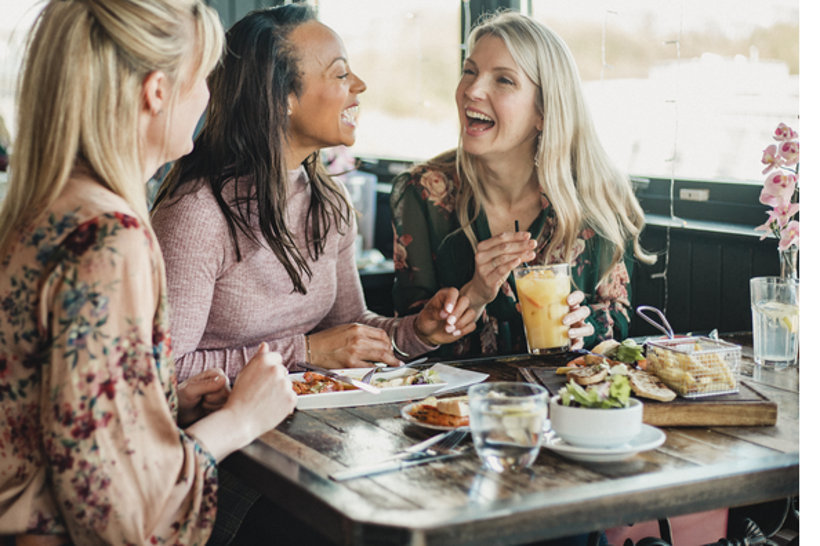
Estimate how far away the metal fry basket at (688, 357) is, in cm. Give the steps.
Endpoints: (636, 311), (741, 358)
Actual span ≈ 18.4 cm
Span in the image = √((741 - 636)² + (358 - 311)²) = 115 px
Focal length ≈ 910 px
Depth = focal length · actual span / span in the image = 910 · 18.4 / 115 = 145.6 cm
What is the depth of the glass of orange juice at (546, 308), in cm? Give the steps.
Endpoints: (541, 265), (549, 353)
Actual span ≈ 18.6 cm
Span in the image = √((549 - 541)² + (353 - 265)²) = 88 px
Depth = focal length · actual span / span in the image = 910 · 18.6 / 88 = 192.3 cm
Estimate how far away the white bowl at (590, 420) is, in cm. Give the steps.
Endpoints: (549, 420), (643, 420)
Actual span ≈ 12.5 cm
Span in the image = 643 - 549 = 94 px
Depth = focal length · actual span / span in the image = 910 · 12.5 / 94 = 121.0 cm
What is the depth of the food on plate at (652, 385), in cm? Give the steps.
Endpoints: (628, 378), (676, 396)
Actual span ≈ 8.2 cm
Span in the image = √((676 - 628)² + (396 - 378)²) = 51 px
Depth = focal length · actual span / span in the image = 910 · 8.2 / 51 = 146.3 cm
